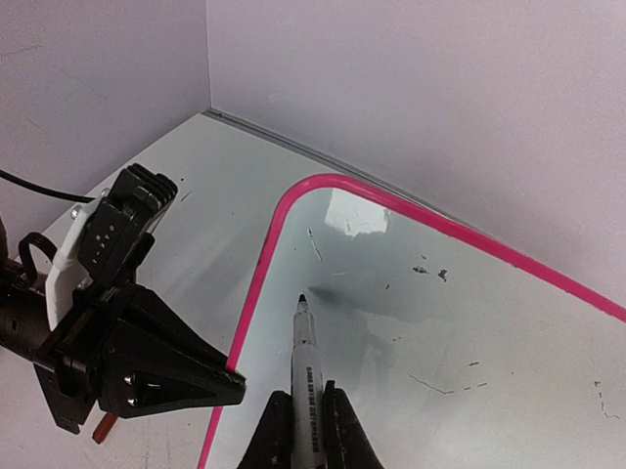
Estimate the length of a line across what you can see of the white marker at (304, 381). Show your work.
True span: about 1.1 cm
Edges: (290, 382), (325, 381)
Apparent span = sqrt((325 - 290)^2 + (382 - 381)^2) = 35 px
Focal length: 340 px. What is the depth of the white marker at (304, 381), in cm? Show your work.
Distance = focal length * true span / apparent span = 340 * 1.1 / 35 = 10.7 cm
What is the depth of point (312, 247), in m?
0.15
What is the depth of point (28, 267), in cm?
14.7
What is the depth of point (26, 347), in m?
0.14
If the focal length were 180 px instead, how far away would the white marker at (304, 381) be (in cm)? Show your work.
Distance = focal length * true span / apparent span = 180 * 1.1 / 35 = 5.7 cm
